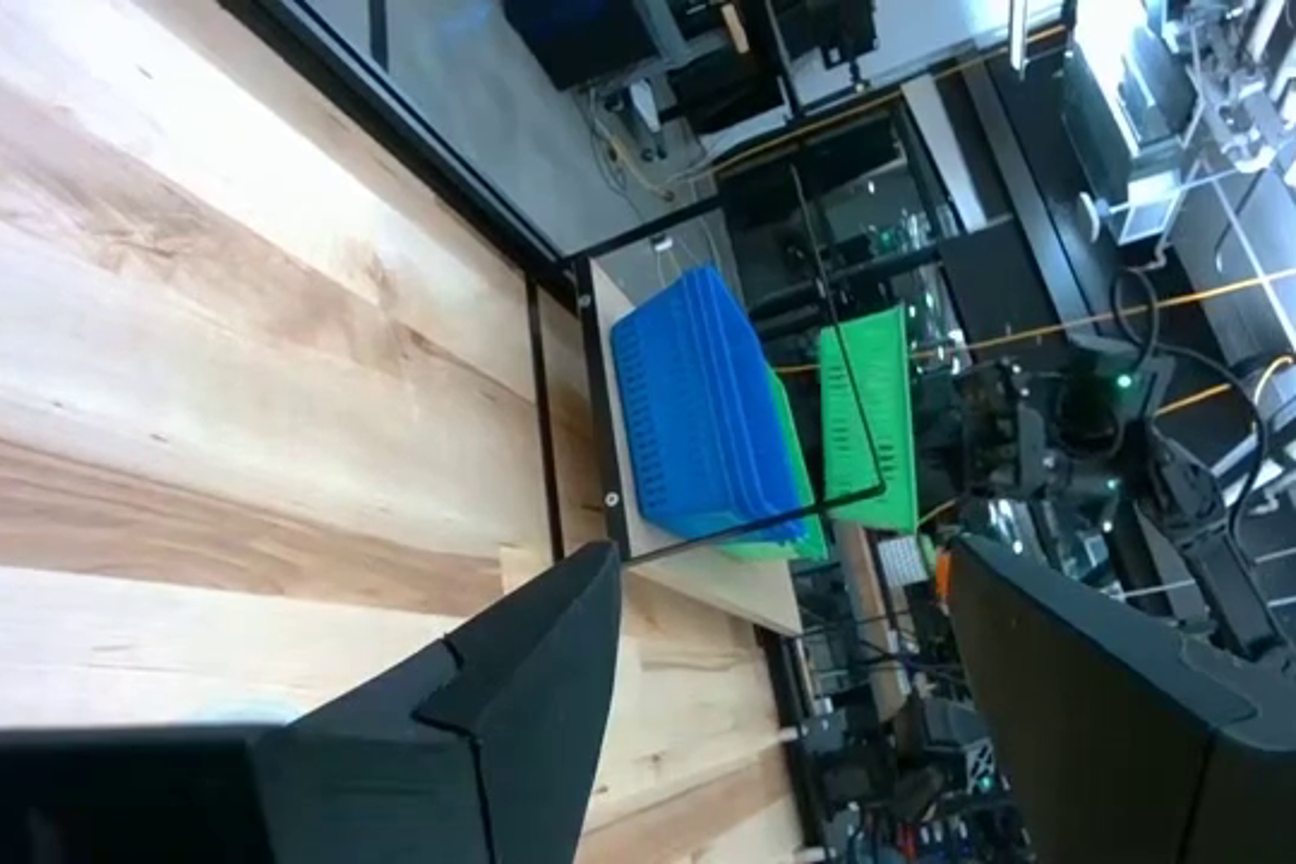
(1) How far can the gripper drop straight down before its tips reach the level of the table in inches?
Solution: 6.9 inches
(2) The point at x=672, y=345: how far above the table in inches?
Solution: 3.6 inches
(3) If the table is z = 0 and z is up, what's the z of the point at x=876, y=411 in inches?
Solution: 7.4 inches
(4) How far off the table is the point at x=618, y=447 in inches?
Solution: 1.9 inches
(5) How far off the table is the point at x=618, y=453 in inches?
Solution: 1.9 inches
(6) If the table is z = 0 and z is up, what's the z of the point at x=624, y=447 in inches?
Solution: 1.9 inches
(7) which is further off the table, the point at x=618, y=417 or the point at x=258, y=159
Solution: The point at x=618, y=417
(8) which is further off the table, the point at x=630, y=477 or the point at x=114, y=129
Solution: The point at x=630, y=477
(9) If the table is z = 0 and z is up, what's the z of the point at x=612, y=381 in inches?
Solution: 1.9 inches
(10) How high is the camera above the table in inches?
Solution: 7.7 inches
